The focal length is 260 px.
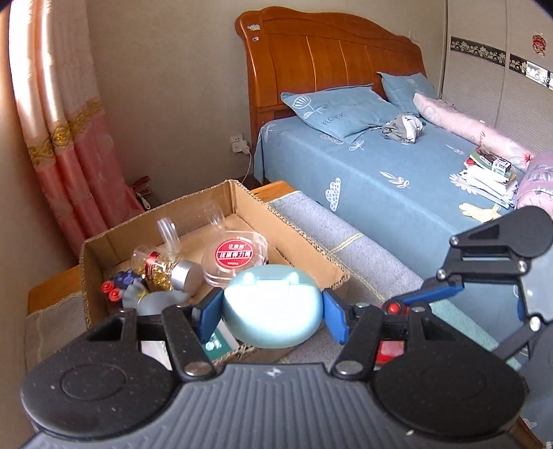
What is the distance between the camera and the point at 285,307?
0.426 feet

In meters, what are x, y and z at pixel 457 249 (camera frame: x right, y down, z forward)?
(0.135, 0.013, 0.153)

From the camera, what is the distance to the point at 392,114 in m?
1.217

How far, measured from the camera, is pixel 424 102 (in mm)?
1337

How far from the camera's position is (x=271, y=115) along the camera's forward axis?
1215 millimetres

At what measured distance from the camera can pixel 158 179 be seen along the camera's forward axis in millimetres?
1256

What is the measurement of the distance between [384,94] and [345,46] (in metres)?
0.459

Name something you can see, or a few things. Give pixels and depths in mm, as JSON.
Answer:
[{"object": "pale blue rounded plastic case", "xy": [271, 307], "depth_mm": 130}]

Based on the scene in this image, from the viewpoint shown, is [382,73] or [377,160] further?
[382,73]

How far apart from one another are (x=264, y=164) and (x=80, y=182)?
94.5cm

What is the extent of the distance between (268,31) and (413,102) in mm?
1068

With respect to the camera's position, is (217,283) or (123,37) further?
(123,37)

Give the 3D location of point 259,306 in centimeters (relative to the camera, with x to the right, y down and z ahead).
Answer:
(-0.8, 3.9, 13.0)

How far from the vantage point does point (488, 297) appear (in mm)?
423

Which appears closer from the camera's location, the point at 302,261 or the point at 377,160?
the point at 302,261

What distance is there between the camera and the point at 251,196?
1.176 feet

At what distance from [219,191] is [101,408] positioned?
1.222ft

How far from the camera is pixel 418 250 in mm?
669
